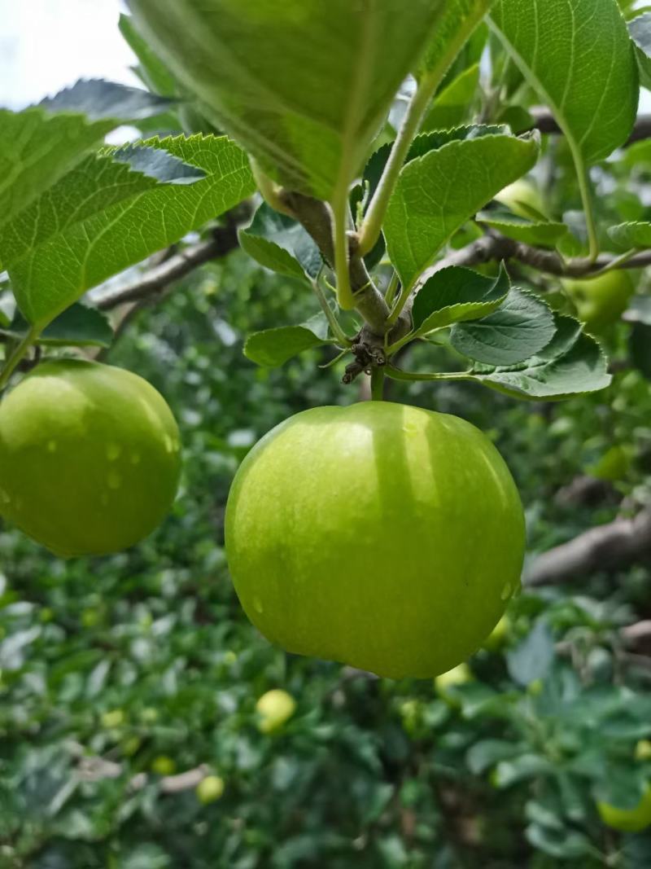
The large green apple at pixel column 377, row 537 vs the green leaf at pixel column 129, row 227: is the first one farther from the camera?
no
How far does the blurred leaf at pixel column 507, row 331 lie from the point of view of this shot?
That's 12 in.
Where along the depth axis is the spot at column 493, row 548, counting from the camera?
Estimated at 11 in.
